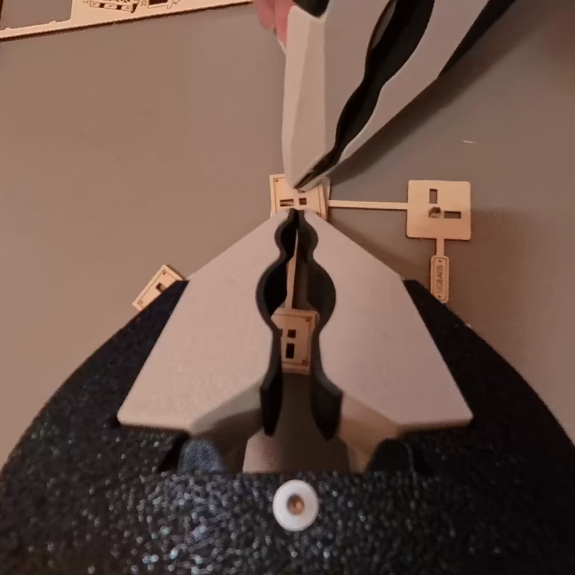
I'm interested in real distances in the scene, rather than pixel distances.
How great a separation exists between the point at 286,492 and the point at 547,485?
4.0cm

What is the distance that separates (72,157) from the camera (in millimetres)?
186

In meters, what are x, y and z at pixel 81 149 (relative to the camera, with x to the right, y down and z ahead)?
(-0.105, -0.071, 0.185)

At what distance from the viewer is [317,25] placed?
95 millimetres

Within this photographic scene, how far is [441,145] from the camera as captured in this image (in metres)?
0.156

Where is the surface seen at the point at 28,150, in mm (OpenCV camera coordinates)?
(-134, -72, 190)

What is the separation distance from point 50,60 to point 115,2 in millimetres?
47

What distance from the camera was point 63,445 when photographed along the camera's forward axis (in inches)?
2.55

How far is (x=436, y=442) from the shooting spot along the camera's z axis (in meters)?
0.064

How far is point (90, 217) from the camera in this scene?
180 mm

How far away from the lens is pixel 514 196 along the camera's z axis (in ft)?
0.489

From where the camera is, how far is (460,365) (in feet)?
0.248

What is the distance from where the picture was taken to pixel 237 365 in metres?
0.076

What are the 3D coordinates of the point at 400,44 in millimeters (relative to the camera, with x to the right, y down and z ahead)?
(38, -82, 115)
